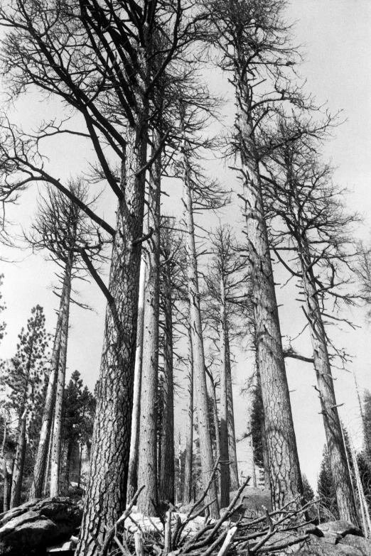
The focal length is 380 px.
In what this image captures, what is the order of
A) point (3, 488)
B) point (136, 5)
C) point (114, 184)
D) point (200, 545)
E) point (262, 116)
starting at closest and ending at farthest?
point (200, 545)
point (114, 184)
point (136, 5)
point (262, 116)
point (3, 488)

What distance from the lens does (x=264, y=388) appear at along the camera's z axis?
580 centimetres

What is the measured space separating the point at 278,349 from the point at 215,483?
18.9 ft

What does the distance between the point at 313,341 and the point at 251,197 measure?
14.1ft

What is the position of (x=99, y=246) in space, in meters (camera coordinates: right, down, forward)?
(-1.06, -0.40, 4.76)

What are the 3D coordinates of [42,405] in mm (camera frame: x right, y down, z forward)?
(-8731, 7838, 23578)

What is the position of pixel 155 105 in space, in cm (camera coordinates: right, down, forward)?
(-45, -260, 579)

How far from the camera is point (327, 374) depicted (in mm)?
9086

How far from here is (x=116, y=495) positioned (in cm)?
359

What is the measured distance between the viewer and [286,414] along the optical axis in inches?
219

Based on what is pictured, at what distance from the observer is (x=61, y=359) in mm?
12445

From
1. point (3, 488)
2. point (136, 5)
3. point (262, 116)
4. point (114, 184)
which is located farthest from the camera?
point (3, 488)

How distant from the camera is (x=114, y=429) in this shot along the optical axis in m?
3.81

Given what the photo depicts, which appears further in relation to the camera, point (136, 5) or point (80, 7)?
point (136, 5)

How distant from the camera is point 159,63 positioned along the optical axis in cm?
632

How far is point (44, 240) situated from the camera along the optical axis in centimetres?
504

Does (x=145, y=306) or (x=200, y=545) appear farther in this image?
(x=145, y=306)

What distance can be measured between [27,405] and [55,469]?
13.6 m

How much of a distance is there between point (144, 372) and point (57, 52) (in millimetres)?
6433

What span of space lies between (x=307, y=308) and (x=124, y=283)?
6.77m

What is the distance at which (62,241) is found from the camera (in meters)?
4.54

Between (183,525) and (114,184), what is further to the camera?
(114,184)

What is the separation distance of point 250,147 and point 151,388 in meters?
5.60
